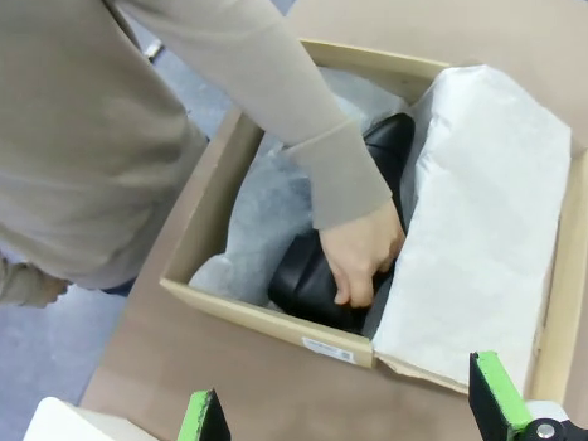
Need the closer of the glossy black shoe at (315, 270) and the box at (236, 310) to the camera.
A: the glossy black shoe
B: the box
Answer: B
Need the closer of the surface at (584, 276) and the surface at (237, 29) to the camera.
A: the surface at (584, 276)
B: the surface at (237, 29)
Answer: B
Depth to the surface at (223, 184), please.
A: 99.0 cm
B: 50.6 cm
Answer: B
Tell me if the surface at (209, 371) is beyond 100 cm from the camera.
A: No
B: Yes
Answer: A
